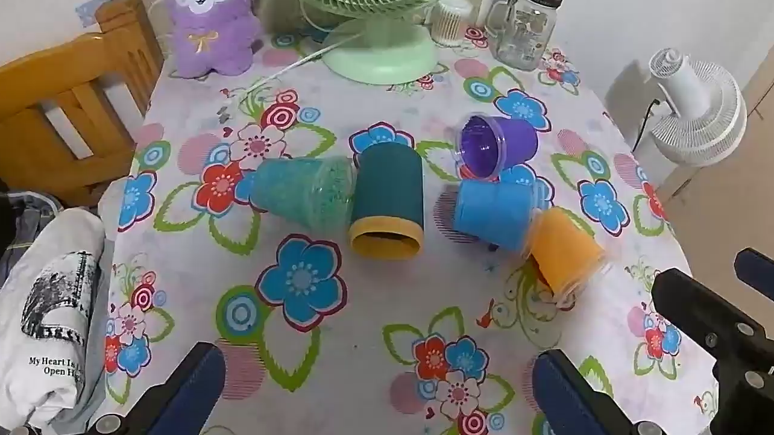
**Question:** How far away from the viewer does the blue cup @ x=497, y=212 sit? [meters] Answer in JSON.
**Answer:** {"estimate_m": 0.327}

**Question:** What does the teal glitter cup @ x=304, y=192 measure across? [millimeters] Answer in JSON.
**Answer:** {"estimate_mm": 62}

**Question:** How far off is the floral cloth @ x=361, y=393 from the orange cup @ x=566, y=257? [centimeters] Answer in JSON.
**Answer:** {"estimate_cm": 22.2}

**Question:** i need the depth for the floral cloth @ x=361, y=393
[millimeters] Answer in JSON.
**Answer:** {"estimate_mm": 299}

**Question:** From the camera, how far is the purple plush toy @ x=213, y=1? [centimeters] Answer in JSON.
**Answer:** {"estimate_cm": 38.1}

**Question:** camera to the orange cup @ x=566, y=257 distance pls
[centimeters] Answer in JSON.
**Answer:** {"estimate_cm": 31.1}

